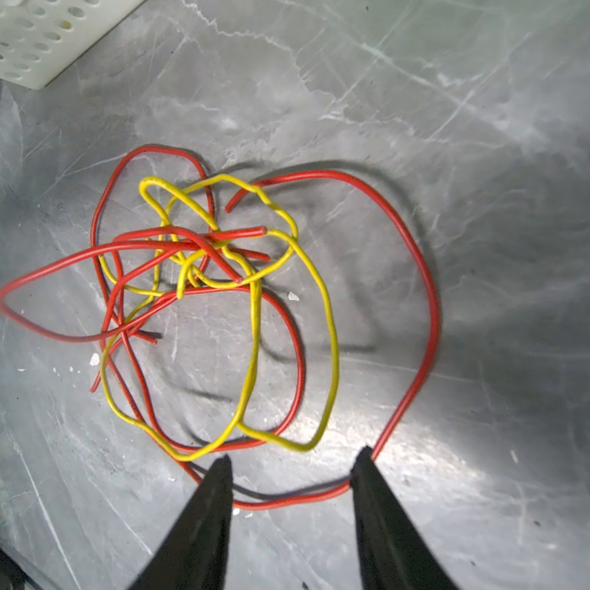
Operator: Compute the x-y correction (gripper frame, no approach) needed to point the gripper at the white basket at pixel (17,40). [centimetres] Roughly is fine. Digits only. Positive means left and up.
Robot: (+18, +13)
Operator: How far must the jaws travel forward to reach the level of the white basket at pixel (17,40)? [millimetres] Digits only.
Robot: 196
